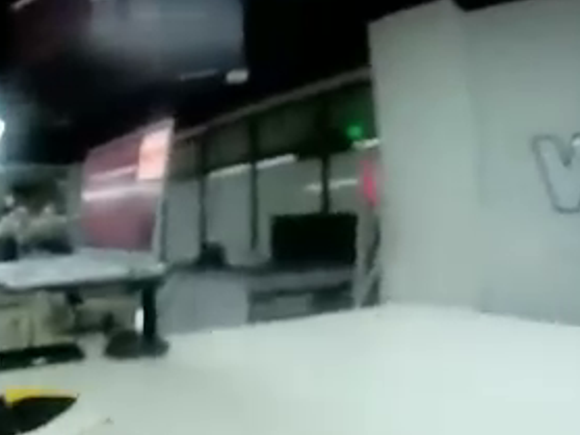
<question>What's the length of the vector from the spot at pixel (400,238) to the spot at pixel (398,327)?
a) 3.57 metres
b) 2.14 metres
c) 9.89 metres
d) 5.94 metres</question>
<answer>b) 2.14 metres</answer>
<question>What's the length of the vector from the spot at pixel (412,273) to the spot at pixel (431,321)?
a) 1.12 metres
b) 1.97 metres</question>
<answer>b) 1.97 metres</answer>
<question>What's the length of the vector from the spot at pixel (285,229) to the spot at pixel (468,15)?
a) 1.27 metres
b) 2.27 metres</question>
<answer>b) 2.27 metres</answer>
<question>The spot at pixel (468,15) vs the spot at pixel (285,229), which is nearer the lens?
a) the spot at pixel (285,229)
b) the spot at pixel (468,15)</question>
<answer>b) the spot at pixel (468,15)</answer>
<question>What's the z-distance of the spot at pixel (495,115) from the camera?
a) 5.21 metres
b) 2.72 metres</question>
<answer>b) 2.72 metres</answer>
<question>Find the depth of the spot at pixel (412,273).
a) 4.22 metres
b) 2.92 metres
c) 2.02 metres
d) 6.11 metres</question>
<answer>b) 2.92 metres</answer>
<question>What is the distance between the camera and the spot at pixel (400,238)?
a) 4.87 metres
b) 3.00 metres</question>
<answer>b) 3.00 metres</answer>
